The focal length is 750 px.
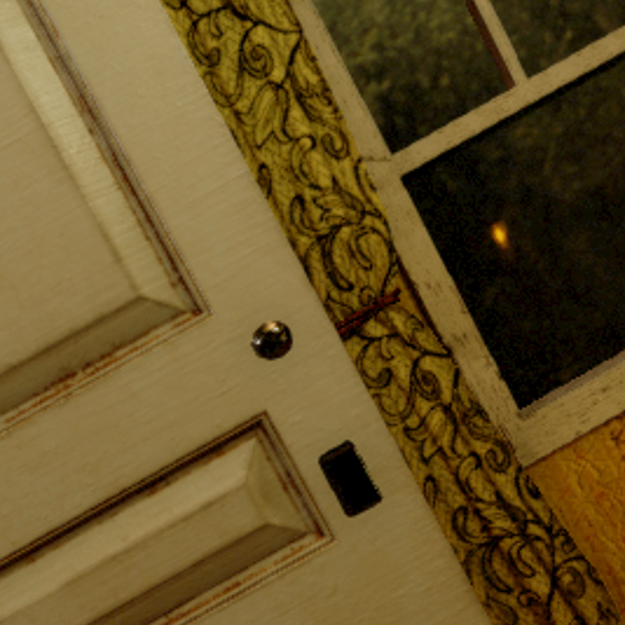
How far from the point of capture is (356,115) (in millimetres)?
2042

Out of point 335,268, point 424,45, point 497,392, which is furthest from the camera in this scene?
point 424,45

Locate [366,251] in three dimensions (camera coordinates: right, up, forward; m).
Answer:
(0.11, 0.13, 1.89)

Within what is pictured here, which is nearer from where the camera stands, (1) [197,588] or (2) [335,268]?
(1) [197,588]

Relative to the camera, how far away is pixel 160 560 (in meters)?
0.99

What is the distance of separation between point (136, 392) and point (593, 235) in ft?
5.28

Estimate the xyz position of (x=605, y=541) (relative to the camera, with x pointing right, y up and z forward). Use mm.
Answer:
(767, -627, 2071)

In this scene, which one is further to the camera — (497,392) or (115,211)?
(497,392)

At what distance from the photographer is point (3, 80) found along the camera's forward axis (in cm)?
103

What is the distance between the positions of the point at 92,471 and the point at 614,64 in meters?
1.91

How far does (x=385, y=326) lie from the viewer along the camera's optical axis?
189cm

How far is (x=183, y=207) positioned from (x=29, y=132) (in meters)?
0.23

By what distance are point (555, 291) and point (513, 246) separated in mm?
169

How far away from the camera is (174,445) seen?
40.1 inches

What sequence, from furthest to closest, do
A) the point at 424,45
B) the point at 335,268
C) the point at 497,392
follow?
1. the point at 424,45
2. the point at 497,392
3. the point at 335,268

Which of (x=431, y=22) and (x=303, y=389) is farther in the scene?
(x=431, y=22)

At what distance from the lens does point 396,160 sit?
212cm

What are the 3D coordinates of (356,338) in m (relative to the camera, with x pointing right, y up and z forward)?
(0.10, -0.08, 1.90)

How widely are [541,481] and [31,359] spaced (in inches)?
59.0

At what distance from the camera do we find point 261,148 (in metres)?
1.89

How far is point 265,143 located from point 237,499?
3.53 feet

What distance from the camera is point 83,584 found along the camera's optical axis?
3.17 feet

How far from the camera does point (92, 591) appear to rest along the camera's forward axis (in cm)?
97
